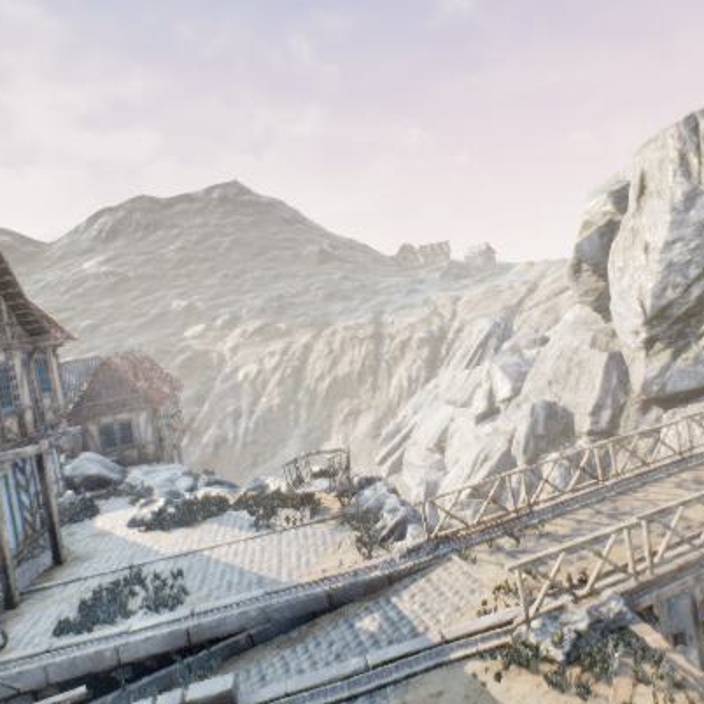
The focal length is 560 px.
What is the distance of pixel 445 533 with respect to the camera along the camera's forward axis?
1435cm

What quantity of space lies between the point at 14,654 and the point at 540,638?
11203mm

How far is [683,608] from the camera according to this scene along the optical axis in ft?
36.2

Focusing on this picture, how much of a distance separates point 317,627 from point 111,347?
73682 mm

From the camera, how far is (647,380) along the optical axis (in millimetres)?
28453

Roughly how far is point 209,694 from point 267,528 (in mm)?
8106

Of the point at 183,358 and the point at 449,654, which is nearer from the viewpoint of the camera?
the point at 449,654

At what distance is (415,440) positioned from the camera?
48233mm

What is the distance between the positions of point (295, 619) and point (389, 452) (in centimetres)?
3719

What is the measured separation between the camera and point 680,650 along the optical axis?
31.1 feet

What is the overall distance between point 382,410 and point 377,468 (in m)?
9.11

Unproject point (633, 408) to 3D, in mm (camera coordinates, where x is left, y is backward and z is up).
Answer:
(-16011, -30907, -3180)

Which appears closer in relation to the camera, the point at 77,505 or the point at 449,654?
the point at 449,654

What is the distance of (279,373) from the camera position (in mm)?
67243

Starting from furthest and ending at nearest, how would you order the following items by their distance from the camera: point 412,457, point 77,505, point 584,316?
point 412,457, point 584,316, point 77,505

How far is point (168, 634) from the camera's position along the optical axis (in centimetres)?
1309

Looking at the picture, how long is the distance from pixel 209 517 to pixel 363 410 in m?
38.7

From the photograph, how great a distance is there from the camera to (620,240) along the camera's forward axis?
32534 millimetres

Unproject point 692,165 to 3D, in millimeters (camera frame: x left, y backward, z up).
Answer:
(-16599, -25398, 9062)

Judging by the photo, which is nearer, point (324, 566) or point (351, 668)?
point (351, 668)

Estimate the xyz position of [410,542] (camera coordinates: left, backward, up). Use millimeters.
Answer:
(-1543, -14409, -4727)

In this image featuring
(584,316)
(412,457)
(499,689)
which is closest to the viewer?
(499,689)

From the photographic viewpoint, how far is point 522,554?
513 inches
